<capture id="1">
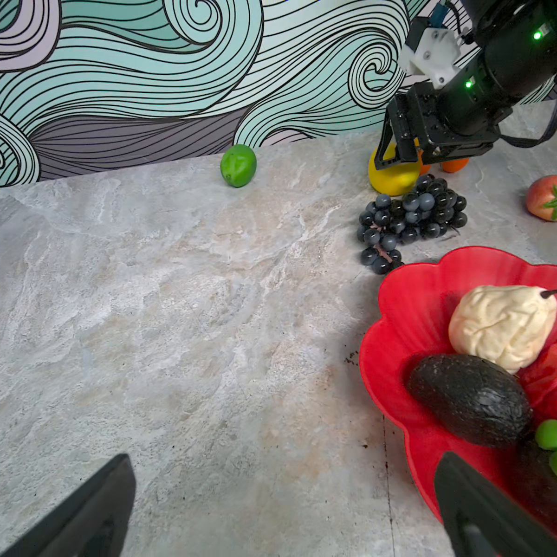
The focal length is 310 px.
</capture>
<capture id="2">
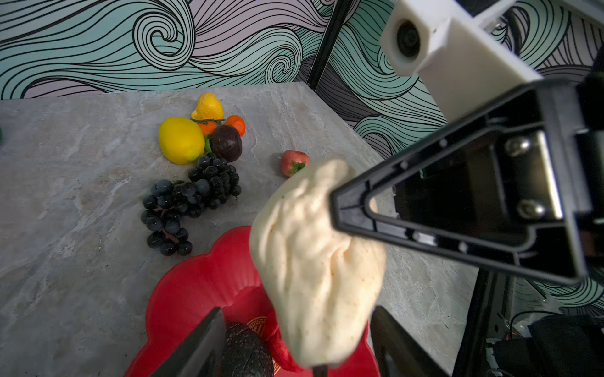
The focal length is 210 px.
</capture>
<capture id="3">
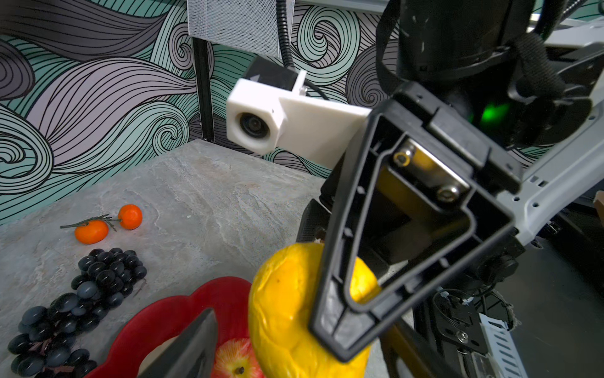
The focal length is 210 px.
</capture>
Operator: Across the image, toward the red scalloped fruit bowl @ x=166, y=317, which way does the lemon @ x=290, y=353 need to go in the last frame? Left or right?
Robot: Left
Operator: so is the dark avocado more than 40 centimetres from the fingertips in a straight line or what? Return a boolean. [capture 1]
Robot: False
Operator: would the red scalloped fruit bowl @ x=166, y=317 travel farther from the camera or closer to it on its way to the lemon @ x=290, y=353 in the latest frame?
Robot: Closer
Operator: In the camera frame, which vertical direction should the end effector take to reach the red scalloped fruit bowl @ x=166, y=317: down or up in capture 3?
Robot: Down
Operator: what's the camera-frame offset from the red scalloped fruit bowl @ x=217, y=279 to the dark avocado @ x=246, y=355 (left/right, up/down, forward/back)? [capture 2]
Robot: 4.9 centimetres right, 4.8 centimetres down, 5.5 centimetres back
